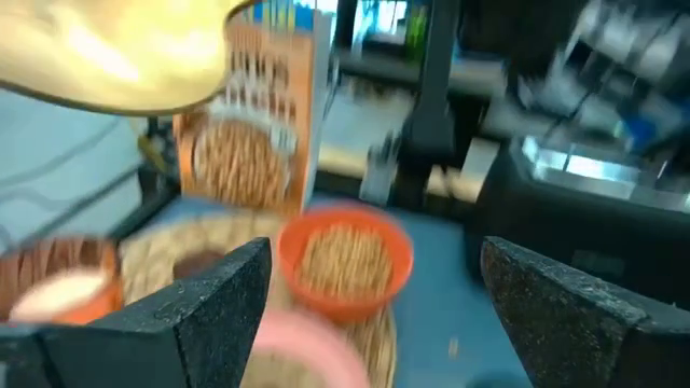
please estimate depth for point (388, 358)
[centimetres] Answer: Approximately 35.9 centimetres.
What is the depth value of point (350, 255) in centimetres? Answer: Approximately 41.6 centimetres.
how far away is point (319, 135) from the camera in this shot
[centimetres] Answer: Approximately 47.6 centimetres.
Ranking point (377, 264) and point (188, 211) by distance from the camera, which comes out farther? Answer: Point (188, 211).
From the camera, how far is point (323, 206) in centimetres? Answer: Approximately 57.7 centimetres.
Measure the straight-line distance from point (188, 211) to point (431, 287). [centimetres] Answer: Approximately 37.1 centimetres.
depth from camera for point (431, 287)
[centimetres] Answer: Approximately 46.1 centimetres.
